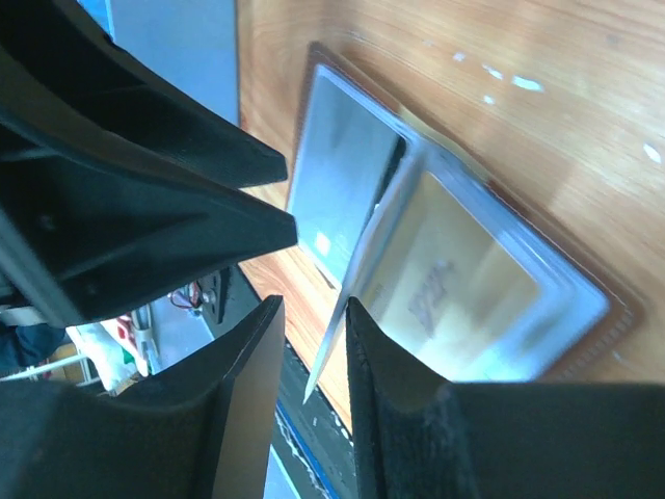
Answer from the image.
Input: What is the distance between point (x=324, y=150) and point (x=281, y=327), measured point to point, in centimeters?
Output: 9.6 centimeters.
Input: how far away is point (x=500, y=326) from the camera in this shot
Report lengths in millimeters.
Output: 143 millimeters.
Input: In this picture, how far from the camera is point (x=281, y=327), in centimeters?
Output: 13.6 centimeters.
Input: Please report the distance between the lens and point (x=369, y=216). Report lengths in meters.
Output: 0.186 meters.
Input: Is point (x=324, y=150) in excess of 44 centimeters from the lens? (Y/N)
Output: N.
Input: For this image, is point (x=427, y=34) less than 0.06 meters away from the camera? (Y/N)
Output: N.
